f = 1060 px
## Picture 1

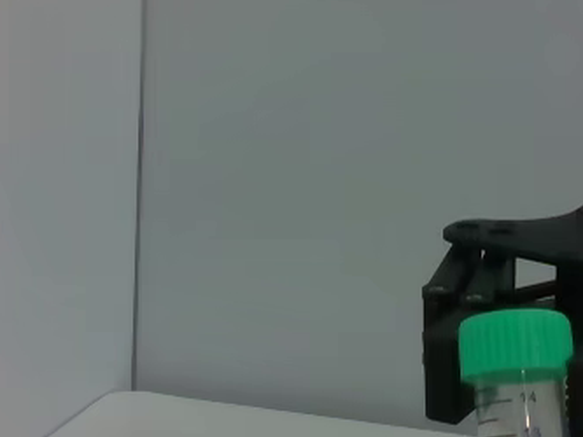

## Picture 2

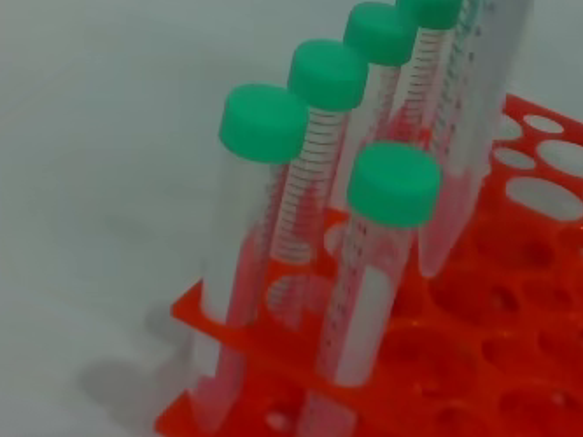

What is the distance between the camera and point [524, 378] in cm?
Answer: 29.2
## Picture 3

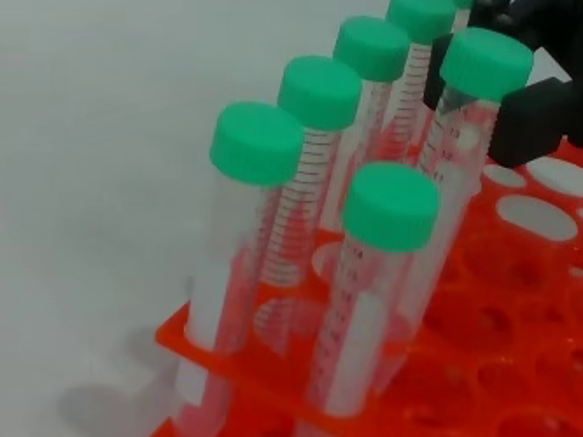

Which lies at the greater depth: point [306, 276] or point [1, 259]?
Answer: point [1, 259]
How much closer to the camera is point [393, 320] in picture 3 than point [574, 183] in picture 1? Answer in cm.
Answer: 47.5
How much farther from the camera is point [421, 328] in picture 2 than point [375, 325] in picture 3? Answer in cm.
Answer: 4.9
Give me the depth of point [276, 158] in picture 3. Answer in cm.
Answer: 24.0
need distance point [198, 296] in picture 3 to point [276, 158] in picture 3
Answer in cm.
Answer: 4.9
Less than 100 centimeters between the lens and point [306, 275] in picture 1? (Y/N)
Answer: Y
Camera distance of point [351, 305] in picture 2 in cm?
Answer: 26.5
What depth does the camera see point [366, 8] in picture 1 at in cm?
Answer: 74.5
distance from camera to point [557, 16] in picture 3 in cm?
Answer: 31.3
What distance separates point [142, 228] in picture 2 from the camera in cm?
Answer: 39.9
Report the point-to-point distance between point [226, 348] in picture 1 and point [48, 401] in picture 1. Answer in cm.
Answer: 15.6
